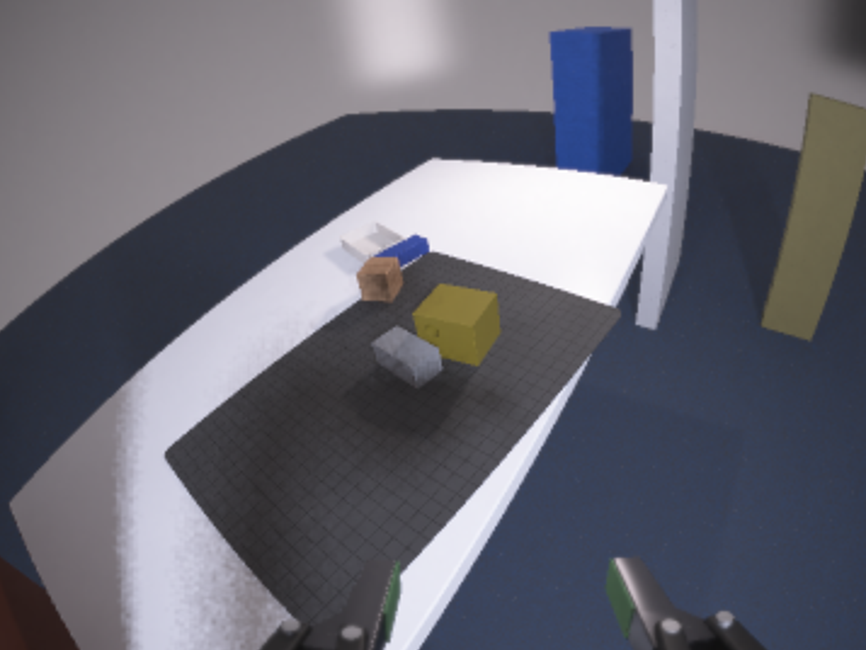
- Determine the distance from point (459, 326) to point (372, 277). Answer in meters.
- 0.172 metres
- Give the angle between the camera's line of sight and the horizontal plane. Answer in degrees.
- 36 deg
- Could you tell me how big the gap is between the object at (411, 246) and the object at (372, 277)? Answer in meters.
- 0.026 metres
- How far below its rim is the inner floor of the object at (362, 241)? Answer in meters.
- 0.019 metres
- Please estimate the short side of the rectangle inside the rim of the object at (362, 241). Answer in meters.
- 0.064 metres
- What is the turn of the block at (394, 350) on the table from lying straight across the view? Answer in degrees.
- 47 deg
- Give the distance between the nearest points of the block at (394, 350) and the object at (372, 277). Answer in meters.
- 0.091 metres
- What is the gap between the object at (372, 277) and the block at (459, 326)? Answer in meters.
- 0.087 metres
